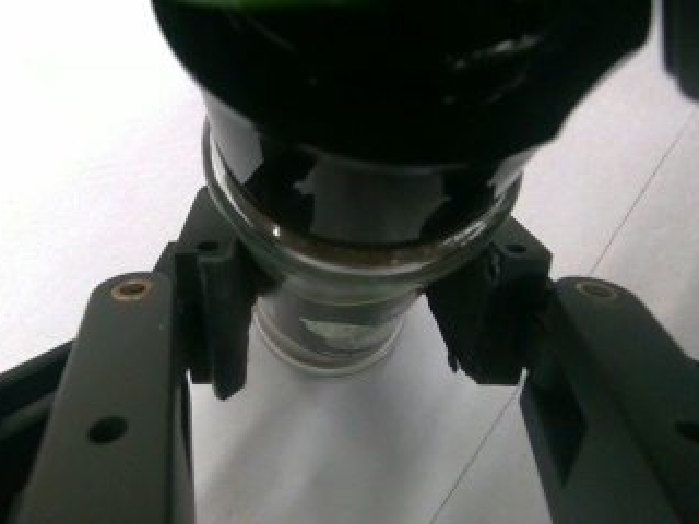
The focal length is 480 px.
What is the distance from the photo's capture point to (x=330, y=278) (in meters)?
0.053

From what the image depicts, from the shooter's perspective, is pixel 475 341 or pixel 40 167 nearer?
pixel 475 341

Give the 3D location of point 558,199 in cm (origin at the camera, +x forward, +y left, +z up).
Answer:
(15.5, -6.5, 2.0)

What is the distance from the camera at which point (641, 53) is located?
183 millimetres

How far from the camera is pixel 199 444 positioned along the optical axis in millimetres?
117

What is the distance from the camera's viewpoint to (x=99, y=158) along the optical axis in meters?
0.145

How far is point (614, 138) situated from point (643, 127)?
0.012m

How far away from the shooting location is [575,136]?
165mm

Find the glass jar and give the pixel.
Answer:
[359,256]

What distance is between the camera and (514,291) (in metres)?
0.063

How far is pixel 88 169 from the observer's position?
14.3cm

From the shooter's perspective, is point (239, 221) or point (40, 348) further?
point (40, 348)

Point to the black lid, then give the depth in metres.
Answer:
(392, 66), 0.030 metres

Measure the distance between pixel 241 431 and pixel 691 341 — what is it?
0.127 meters

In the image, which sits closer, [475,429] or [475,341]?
[475,341]

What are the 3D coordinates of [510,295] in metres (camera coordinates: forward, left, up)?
(0.063, -0.020, -0.004)

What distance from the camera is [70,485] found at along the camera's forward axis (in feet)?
0.094

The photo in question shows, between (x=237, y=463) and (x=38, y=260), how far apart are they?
0.082 metres
